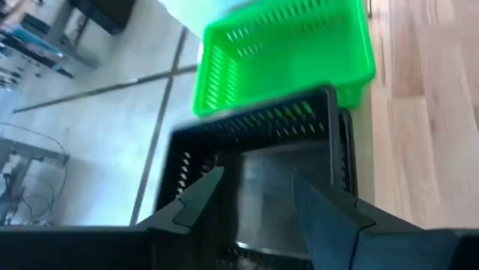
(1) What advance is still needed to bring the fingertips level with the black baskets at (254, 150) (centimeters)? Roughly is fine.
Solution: 13 cm
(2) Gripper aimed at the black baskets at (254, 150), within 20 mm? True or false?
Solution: false
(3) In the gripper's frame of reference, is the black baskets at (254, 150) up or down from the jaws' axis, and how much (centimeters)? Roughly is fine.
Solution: down 4 cm
